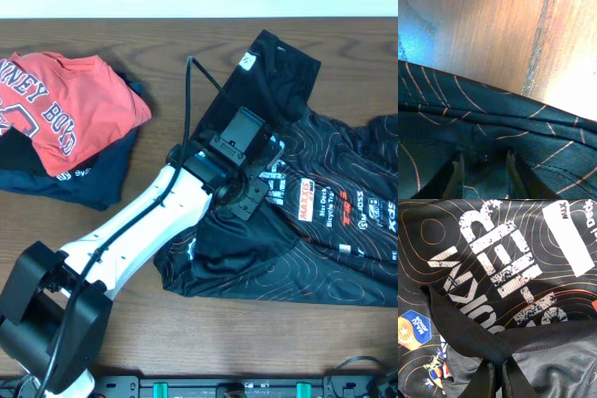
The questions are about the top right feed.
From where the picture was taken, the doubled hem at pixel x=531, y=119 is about 89 mm away.
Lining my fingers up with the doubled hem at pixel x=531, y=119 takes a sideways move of 23 mm right.
